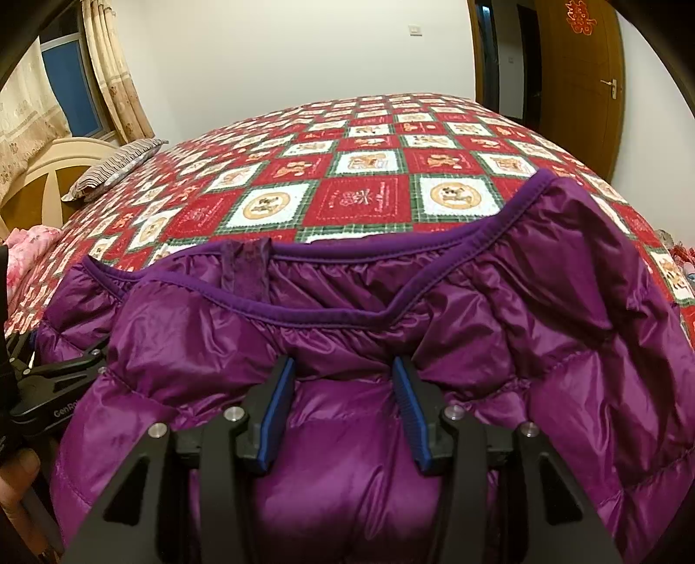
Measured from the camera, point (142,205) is 41.0 centimeters away.
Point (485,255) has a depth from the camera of 9.9 centimeters.
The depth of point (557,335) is 8.5 centimeters.
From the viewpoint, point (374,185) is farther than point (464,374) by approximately 15.8 centimeters.
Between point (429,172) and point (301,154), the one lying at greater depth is point (301,154).
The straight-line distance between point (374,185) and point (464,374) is 21.5 centimeters.
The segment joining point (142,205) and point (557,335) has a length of 62.6 centimeters.
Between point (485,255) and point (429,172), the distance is 20.6 centimeters.
